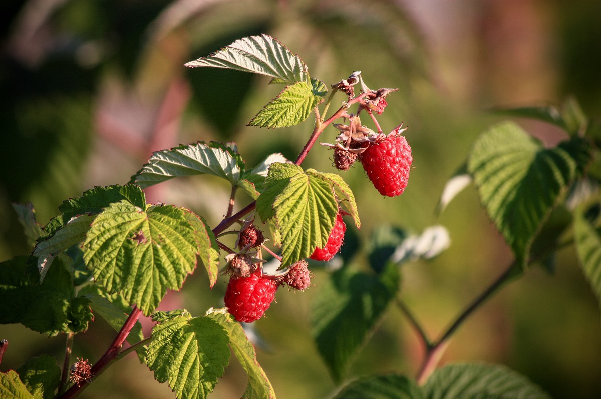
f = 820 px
Question: Estimate how far from the lens the sunlit leaf at <258, 59> is. Reply in plain English.
Answer: Its depth is about 24.8 cm.

Question: Need depth of the ripe red raspberry at <388, 164> from the camera. Reply in plain English.
Answer: It's about 25.6 cm away.

Question: how far is point <248, 259> from the serrated leaf at <523, 179> in real life
Reply in plain English.
Answer: Somewhere around 14.1 cm.

Question: Can you estimate how far the ripe red raspberry at <388, 164> is from the sunlit leaf at <258, 59>? Reply in plain English.
Answer: Roughly 5.2 cm in a straight line.

Question: distance from camera to the serrated leaf at <523, 179>? Reply in plain English.
Answer: Around 33.8 cm.

Question: Could you tell me how far apart point <316, 160> and point <223, 330> really are? Reply in plain English.
Answer: Straight line: 19.7 cm.

Question: Find the distance between point <316, 160> and the camera. Reply in plain English.
Answer: 43.4 cm, roughly.

